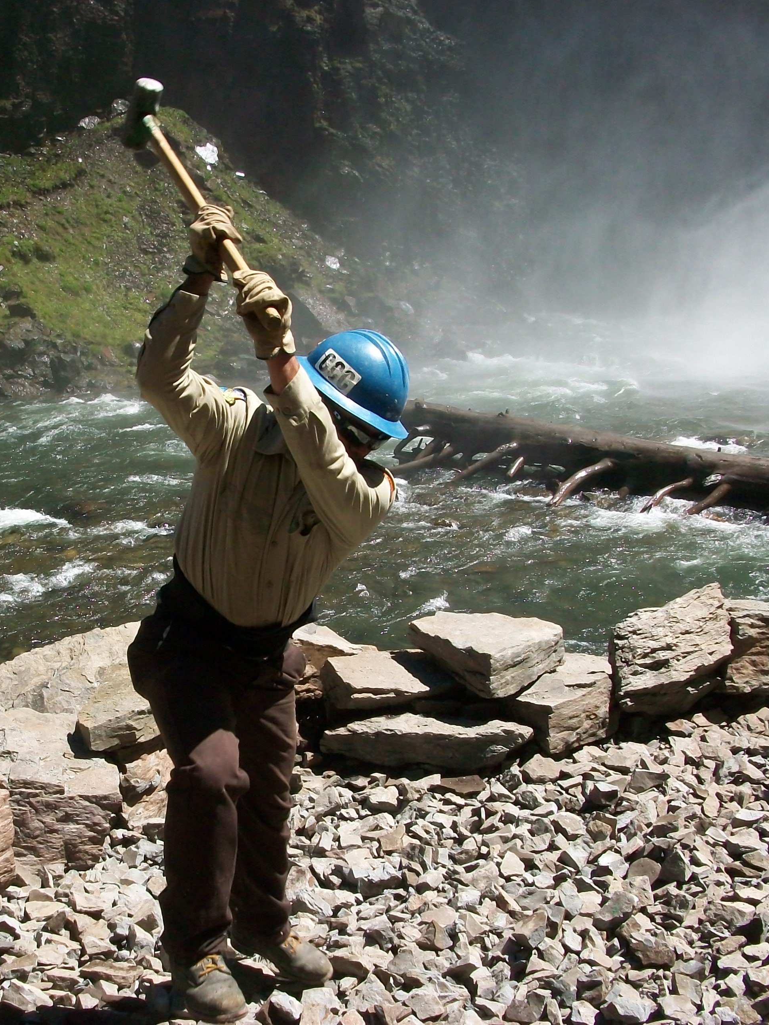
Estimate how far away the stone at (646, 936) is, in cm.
358.4
